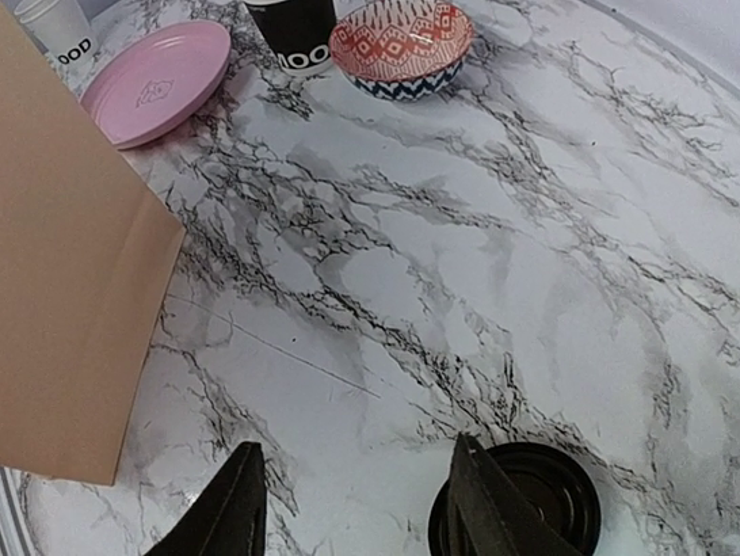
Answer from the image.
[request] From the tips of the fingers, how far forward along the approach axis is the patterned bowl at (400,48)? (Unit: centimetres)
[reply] The patterned bowl at (400,48) is 37.3 centimetres ahead.
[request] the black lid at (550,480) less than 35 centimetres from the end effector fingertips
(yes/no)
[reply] Yes
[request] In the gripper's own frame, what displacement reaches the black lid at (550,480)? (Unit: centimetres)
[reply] Shift 10.3 centimetres right, 12.1 centimetres down and 6.5 centimetres forward.
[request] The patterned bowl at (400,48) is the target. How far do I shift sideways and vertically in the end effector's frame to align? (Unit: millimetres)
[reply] You'd move 45 millimetres right and 58 millimetres up.
